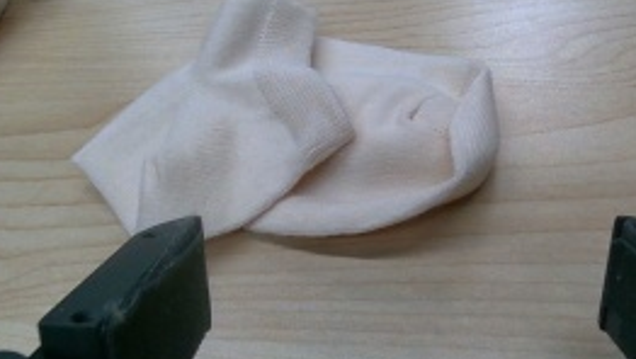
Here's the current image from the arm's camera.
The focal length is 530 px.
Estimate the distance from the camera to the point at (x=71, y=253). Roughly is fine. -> That's 15 cm.
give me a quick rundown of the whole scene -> Pale cream knitted sock fabric lies crumpled and folded on a light surface with wood grain. Two dark gripper jaws show at the lower left and right edges, and they aren't holding anything.
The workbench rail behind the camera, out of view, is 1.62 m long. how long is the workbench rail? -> The workbench rail is 1.62 m long.
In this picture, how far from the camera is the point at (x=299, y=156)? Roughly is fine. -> 15 cm, roughly.
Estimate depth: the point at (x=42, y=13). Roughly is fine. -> 26 cm, roughly.
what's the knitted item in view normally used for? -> Wearing on the feet
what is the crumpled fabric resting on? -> It's resting on a light wood-grain surface.
